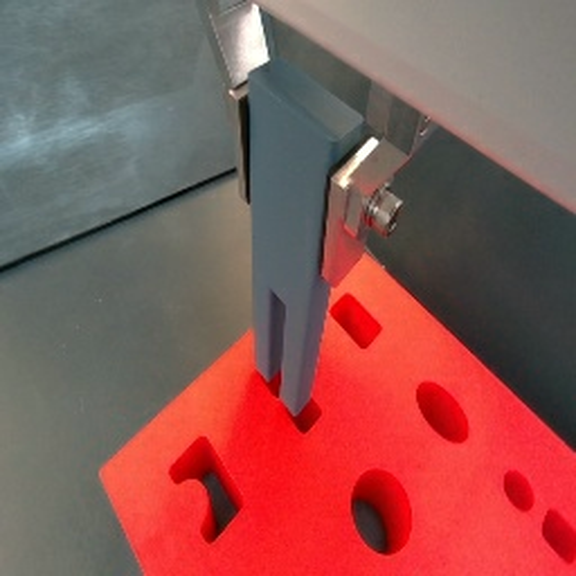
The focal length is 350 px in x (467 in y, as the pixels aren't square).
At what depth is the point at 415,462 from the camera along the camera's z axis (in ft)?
0.710

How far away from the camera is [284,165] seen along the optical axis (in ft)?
0.412

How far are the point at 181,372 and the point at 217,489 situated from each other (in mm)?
81

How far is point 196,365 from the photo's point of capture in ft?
0.966

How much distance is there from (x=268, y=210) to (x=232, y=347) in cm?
12.0

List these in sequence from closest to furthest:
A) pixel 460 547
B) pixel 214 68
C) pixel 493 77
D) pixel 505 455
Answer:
pixel 493 77, pixel 460 547, pixel 505 455, pixel 214 68

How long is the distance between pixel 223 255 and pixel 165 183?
97 mm

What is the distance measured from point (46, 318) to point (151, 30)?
0.249 metres

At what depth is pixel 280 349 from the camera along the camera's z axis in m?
0.214

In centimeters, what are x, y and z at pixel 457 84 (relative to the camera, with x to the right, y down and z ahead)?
(3.3, -2.9, 6.6)

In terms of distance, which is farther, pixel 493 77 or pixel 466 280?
pixel 466 280

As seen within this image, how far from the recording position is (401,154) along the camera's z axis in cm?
10.4

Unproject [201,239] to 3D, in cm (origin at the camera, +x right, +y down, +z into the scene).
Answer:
(-8.3, -3.8, 36.4)

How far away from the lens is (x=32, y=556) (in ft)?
0.727

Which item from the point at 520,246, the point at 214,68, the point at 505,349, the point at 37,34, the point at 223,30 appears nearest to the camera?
the point at 223,30

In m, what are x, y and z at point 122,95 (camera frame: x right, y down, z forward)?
(-0.166, -0.151, 0.365)

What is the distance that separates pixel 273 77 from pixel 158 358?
226mm

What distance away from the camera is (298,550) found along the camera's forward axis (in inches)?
7.45

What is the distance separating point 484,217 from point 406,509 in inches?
7.09

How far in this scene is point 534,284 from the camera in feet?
0.844

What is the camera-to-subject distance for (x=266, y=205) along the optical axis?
5.68 inches

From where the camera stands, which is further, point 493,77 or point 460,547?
point 460,547
